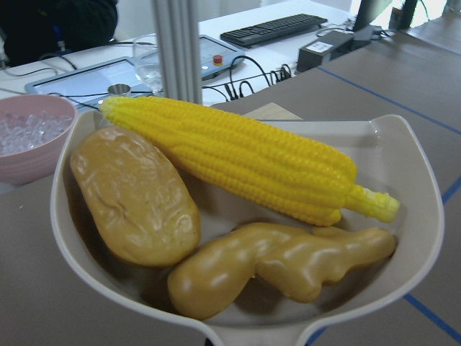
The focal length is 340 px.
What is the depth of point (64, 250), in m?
0.152
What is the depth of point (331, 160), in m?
0.182
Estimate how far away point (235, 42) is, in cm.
115.3
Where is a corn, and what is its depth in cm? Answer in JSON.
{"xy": [293, 174], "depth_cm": 18.3}
